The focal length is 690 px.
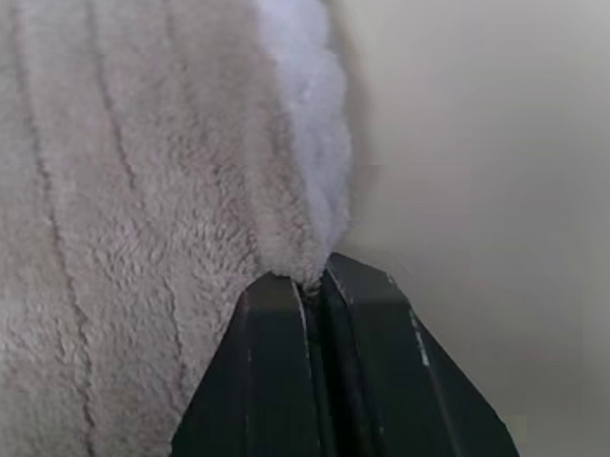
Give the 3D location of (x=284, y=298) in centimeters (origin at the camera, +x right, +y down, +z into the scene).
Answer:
(-0.2, 0.8, 7.9)

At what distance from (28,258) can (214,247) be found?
0.026 meters

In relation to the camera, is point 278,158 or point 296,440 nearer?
point 296,440

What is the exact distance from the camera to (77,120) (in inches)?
4.03

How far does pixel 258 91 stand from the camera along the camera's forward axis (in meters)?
0.104

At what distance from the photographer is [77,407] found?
0.284ft

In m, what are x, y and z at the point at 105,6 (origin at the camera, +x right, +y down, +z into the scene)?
(-0.032, -0.036, 0.110)

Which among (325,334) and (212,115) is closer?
(325,334)

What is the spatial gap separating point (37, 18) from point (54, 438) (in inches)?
2.63

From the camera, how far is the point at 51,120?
10.2cm

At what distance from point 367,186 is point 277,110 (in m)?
0.018

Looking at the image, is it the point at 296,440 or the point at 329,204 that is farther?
the point at 329,204

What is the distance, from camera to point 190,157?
10.0 cm

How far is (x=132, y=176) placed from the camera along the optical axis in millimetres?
99

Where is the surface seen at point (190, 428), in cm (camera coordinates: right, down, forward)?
(-1.1, 1.9, 6.3)

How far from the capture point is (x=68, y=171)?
9.9cm

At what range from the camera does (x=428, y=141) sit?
0.102 m

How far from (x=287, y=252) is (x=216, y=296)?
0.45 inches

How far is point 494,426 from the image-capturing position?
6.4 centimetres
